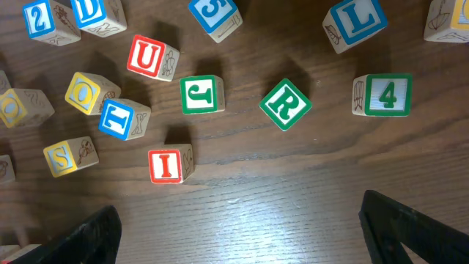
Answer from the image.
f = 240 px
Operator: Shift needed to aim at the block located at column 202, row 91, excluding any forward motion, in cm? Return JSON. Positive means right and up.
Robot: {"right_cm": -2.4, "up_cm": 2.1}
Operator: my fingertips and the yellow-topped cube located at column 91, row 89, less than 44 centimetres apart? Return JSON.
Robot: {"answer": true}
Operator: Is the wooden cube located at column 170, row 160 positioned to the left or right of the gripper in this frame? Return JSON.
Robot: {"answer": "left"}
